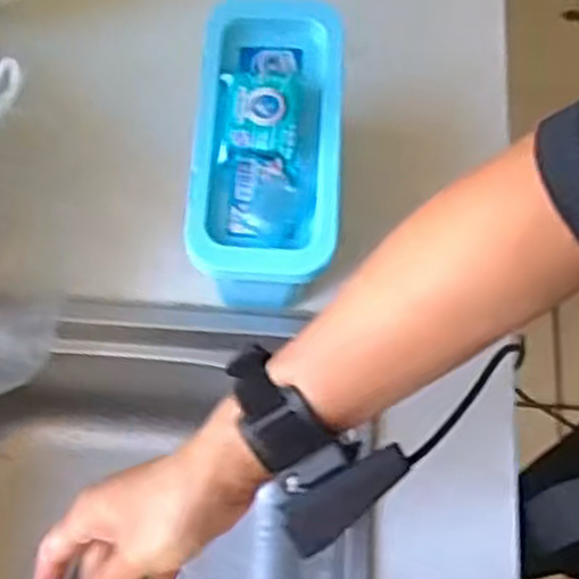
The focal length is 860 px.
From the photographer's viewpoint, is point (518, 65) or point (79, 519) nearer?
point (79, 519)

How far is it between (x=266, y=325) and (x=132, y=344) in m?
0.094

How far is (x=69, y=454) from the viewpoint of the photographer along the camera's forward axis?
711mm

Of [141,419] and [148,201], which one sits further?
[141,419]

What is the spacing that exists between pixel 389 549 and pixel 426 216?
0.890ft

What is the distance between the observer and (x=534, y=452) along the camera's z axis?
88.4 cm

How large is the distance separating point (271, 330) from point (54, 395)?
0.224m

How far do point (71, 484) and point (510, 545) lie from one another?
35.5 centimetres

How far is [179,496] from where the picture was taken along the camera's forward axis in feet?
1.353

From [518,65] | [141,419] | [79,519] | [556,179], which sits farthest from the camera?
[518,65]

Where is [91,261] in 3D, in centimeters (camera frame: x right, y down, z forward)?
(-14.1, -2.0, 60.8)

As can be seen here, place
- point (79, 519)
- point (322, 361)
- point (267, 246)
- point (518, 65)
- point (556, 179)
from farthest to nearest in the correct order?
point (518, 65) → point (267, 246) → point (79, 519) → point (322, 361) → point (556, 179)

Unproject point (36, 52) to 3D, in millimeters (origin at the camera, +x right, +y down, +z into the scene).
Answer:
(-190, -179, 640)

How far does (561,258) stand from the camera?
370mm

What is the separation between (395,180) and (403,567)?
0.838 ft

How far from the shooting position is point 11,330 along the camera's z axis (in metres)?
0.561

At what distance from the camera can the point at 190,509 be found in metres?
0.413

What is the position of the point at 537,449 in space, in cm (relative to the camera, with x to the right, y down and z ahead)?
(24.5, 16.0, 88.2)

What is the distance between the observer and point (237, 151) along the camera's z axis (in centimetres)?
49.9

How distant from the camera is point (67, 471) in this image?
2.327 feet

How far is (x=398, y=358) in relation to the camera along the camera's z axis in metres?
0.391

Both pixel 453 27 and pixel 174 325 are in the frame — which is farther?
pixel 453 27

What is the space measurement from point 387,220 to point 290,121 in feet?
0.420
